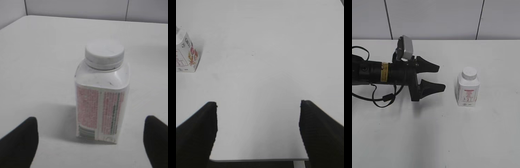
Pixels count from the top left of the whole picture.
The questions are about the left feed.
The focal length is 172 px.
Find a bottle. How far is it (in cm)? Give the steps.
Position in the image: (101, 101)
Edges: (75, 87), (127, 94)
Span in pixels = √((127 - 75)² + (94 - 87)²) = 52 px
Actual span ≈ 5.4 cm
Depth = focal length × actual span / span in pixels = 172 × 5.4 / 52 = 17.9 cm
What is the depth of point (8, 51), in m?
0.435
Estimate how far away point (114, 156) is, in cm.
20.7
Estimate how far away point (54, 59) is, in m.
0.401
